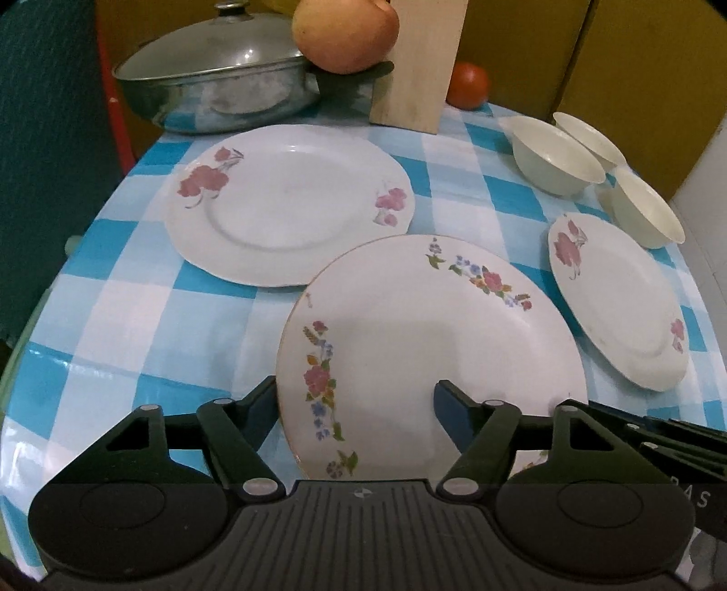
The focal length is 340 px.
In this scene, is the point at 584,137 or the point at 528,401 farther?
the point at 584,137

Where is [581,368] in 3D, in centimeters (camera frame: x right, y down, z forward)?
(12.6, 3.3, 16.8)

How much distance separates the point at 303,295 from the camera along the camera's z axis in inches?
6.33

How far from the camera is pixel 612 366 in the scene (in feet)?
0.641

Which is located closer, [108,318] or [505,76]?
[108,318]

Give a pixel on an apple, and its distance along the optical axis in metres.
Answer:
(345, 33), 0.174 metres

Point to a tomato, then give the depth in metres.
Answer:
(468, 84), 0.339 metres

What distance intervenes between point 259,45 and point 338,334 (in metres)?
0.366

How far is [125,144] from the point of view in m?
0.556

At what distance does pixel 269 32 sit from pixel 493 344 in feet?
1.302

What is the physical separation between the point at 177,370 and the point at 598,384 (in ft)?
0.842

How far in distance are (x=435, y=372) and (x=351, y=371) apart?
4.3 cm

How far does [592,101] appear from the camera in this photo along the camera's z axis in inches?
14.30

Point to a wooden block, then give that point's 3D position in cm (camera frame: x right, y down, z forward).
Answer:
(418, 63), at (5.1, -23.5, 25.9)

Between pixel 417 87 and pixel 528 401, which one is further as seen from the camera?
pixel 417 87

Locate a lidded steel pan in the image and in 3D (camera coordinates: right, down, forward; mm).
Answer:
(218, 91), at (-118, -177, 214)

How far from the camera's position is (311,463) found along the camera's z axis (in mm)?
133

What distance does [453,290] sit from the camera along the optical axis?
0.632 ft

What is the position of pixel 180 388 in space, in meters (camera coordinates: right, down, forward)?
(-0.095, 0.040, 0.155)

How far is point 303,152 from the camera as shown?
25.7cm

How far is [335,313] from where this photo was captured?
166 mm
